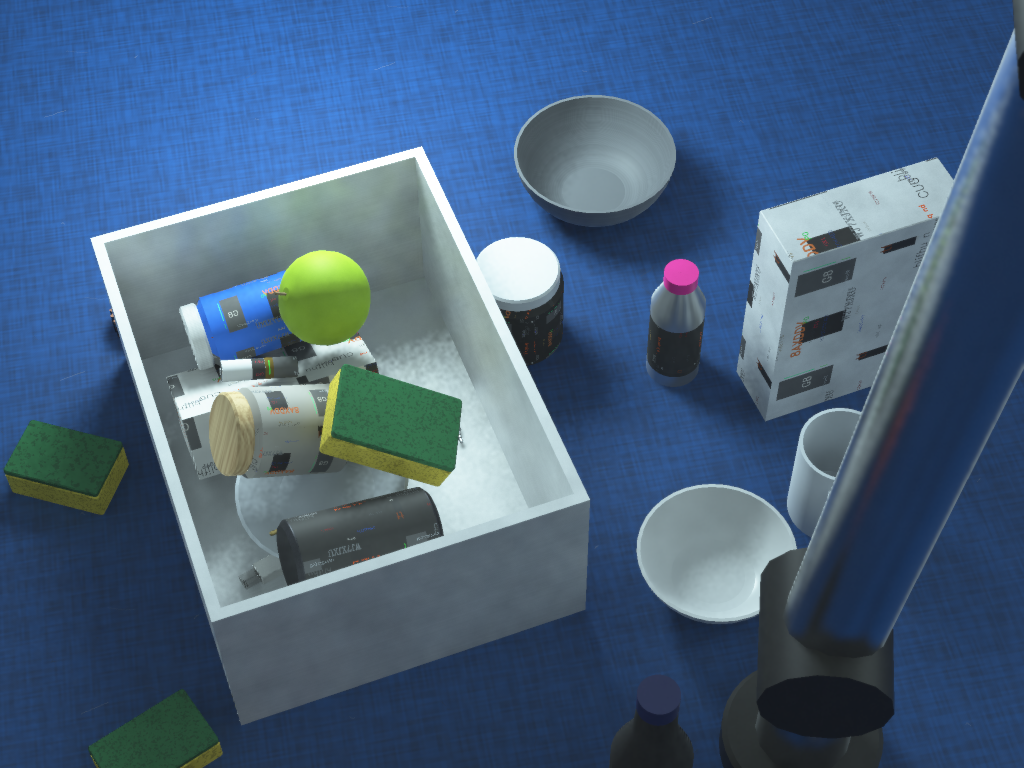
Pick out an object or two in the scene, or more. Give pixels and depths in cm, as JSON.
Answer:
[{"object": "box", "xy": [834, 285], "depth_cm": 153.5}, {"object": "bottle", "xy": [676, 326], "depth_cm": 161.8}]

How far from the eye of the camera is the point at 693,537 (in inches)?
62.37

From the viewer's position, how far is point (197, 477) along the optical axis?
1.632 metres

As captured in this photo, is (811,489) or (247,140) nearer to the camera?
(811,489)

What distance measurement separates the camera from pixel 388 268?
173.7cm

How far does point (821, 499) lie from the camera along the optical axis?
154.2cm

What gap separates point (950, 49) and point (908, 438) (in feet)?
3.254

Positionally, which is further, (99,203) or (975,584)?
(99,203)

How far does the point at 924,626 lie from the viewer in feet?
5.049

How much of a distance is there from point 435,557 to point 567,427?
301 millimetres

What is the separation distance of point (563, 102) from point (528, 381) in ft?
1.453

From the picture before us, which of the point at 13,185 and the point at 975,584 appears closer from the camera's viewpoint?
the point at 975,584

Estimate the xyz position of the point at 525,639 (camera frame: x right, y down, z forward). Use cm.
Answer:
(1.1, 21.3, 153.6)

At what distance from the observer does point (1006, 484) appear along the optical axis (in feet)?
5.322

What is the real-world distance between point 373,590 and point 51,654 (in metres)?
0.313

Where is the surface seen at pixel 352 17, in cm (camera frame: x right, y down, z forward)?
(-17.2, -39.6, 198.9)

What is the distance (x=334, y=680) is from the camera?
1.490m

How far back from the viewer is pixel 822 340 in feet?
5.232
